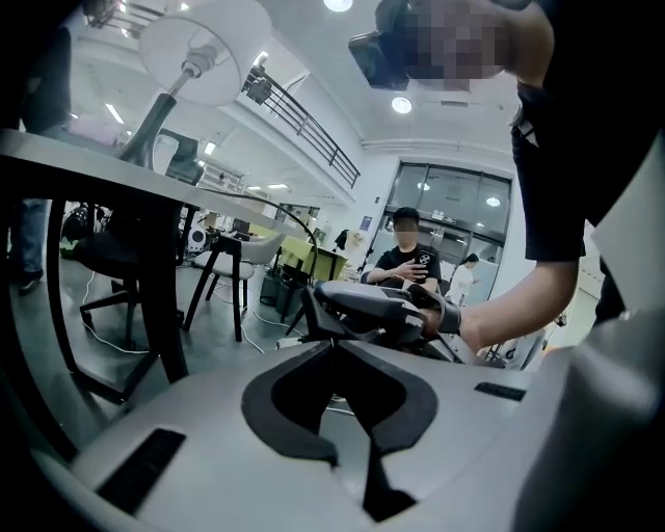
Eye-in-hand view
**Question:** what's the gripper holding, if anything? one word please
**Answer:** nothing

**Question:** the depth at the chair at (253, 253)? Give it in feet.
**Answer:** 2.6ft

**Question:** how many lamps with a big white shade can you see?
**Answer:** just one

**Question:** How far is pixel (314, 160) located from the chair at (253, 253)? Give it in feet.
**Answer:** 11.2ft

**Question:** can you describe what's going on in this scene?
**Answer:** it's a bright indoor workspace with tables, chairs and loose cables on the floor, plus a railing on an upper level. someone in dark clothes is leaning in close on the right with an arm stretched toward the middle, and another person in a black t-shirt is further back near big glass doors. a pale surface with dark gripper jaws fills the bottom of the view.

